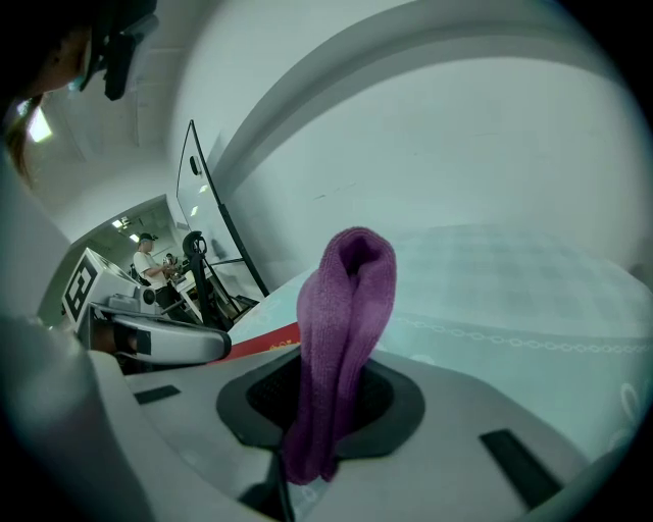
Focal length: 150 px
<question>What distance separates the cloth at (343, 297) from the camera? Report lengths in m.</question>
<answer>Roughly 0.08 m from the viewpoint.</answer>
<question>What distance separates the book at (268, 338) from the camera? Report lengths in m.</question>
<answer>Roughly 0.22 m from the viewpoint.</answer>
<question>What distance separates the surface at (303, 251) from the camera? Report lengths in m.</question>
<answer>Roughly 0.95 m from the viewpoint.</answer>
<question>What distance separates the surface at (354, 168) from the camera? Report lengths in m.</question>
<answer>Roughly 0.55 m from the viewpoint.</answer>
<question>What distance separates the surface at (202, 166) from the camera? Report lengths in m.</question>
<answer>Roughly 0.60 m from the viewpoint.</answer>
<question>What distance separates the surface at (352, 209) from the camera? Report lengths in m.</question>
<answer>Roughly 0.65 m from the viewpoint.</answer>
